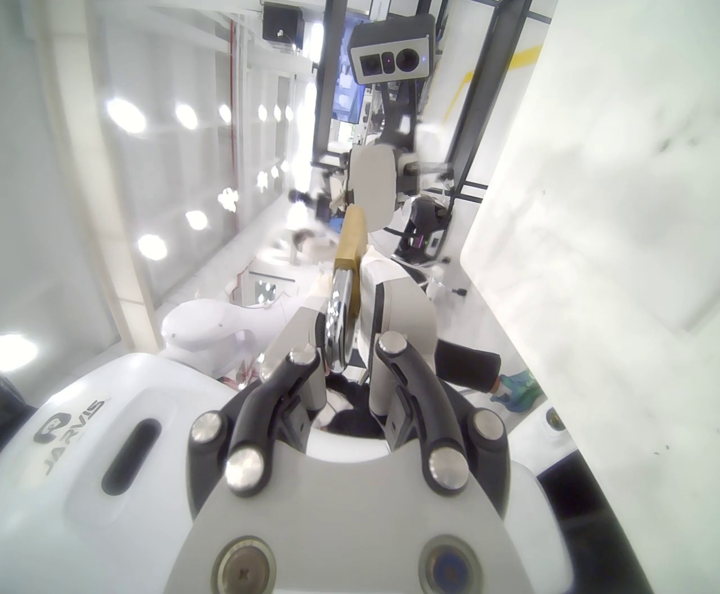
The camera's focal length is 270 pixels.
<question>Determine whether the surface at <330, 21> or the surface at <516, 450> is closer to the camera.</question>
<answer>The surface at <516, 450> sits closer.</answer>
<question>closest to cam between the surface at <448, 47> and the surface at <412, 68>?</question>
<answer>The surface at <412, 68>.</answer>
<question>How far is the surface at <534, 154> from the surface at <448, 47>?</question>
<answer>About 385.5 cm, straight-line.</answer>
<question>From the camera, how far is the surface at <534, 154>?</question>
<answer>Looks like 38.0 cm.</answer>
